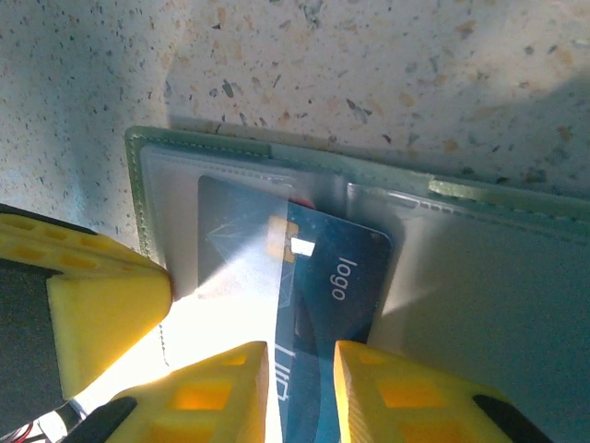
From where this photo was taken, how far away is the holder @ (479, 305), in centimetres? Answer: 7.4 centimeters
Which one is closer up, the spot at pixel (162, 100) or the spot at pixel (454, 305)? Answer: the spot at pixel (454, 305)
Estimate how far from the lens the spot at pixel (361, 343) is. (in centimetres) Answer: 8.6 centimeters
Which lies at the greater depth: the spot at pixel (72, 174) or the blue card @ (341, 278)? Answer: the spot at pixel (72, 174)
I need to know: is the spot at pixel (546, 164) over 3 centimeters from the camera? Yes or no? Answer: yes
